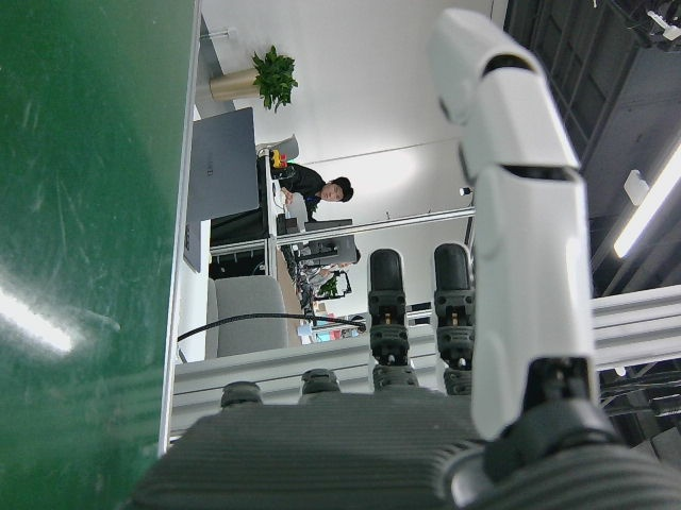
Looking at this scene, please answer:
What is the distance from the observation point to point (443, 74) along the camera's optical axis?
0.328ft

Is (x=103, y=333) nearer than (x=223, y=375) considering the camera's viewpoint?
Yes

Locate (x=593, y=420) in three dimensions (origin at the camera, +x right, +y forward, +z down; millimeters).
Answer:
(32, 64, 21)

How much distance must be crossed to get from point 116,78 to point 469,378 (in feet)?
0.898

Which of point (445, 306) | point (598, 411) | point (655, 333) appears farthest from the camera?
point (655, 333)

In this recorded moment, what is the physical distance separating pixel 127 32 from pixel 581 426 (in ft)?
1.237

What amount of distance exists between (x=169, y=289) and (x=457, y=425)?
30.2 centimetres

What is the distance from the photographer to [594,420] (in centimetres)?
6.4

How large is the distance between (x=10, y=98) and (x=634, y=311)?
18.92 inches

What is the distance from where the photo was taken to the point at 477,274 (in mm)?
81

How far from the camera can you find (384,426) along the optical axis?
0.085m

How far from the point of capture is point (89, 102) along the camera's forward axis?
0.265 meters

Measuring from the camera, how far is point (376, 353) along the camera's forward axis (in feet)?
0.748

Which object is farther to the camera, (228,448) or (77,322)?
(77,322)

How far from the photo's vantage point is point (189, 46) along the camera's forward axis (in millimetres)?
520

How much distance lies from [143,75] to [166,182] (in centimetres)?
7.8

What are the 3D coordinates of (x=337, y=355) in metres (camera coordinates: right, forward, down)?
(-0.004, 0.461, 0.091)

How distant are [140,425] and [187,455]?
0.220m

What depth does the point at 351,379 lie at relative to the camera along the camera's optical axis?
44.8 cm

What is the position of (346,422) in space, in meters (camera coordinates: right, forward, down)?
(0.001, 0.087, 0.029)

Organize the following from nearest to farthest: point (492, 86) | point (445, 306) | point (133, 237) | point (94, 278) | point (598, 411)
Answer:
point (598, 411)
point (492, 86)
point (445, 306)
point (94, 278)
point (133, 237)

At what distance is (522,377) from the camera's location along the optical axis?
6.9cm
